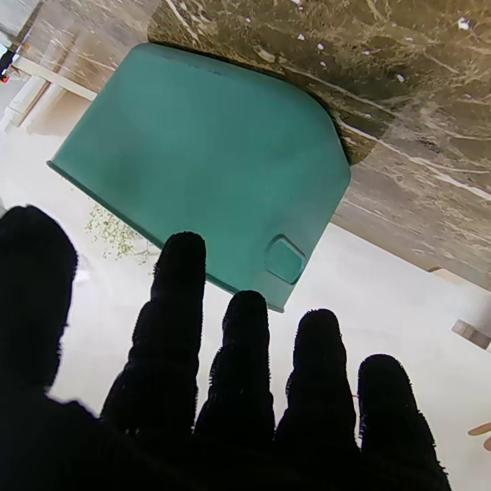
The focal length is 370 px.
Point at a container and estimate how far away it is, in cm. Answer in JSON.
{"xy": [207, 164], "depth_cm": 25.6}
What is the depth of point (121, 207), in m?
0.269
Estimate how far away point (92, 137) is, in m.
0.315
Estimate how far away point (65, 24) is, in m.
0.421
